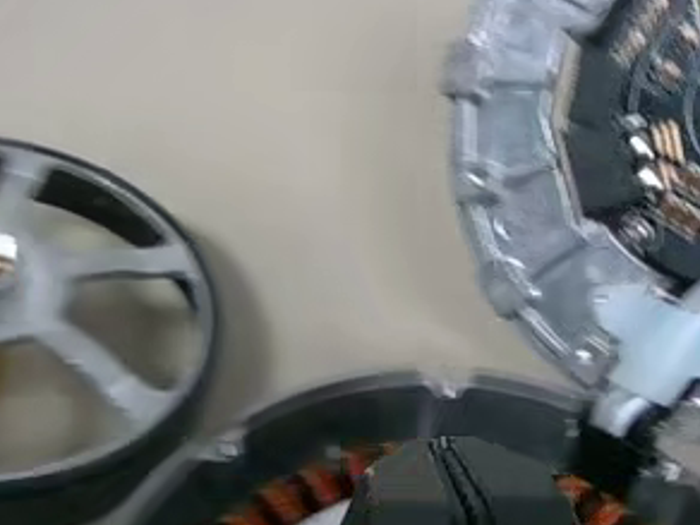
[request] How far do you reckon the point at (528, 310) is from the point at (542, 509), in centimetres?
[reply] 6.9
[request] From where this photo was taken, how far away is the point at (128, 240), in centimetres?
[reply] 18.3
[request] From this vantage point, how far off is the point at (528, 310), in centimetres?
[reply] 14.1
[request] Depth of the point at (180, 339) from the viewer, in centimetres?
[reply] 17.9
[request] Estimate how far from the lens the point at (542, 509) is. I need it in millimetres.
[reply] 74
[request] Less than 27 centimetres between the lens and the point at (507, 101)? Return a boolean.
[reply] True
